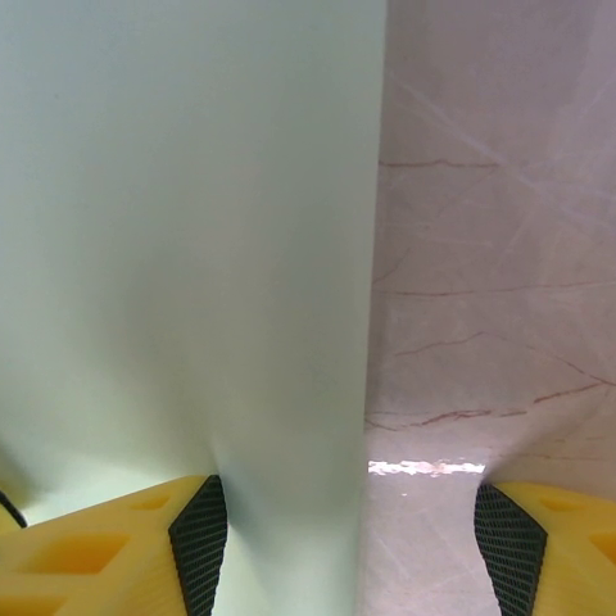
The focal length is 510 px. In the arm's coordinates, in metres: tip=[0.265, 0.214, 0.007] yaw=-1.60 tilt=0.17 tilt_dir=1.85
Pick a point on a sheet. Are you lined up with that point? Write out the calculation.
Sheet: pixel (161, 257)
Spot straight below the gripper: (355, 495)
Error right in the picture ≈ -0.027 m
Error up in the picture ≈ 0.047 m
Picture right, in the arm's axes = (cos(yaw), sin(yaw)) = (cos(-1.60), sin(-1.60)) = (-0.029, -1.000)
Picture up, in the arm's axes = (-sin(yaw), cos(yaw)) = (1.000, -0.029)
Move = error right × picture right + error up × picture up = -0.027 × (-0.029, -1.000) + 0.047 × (1.000, -0.029) = (0.048, 0.026) m
Target = tip + move = (0.265, 0.214) + (0.048, 0.026) = (0.313, 0.240) m
Length of the move = √(0.048² + 0.026²) = 0.055 m
Lined up (within 0.02 m)? 0.055 ≥ 0.02, so no
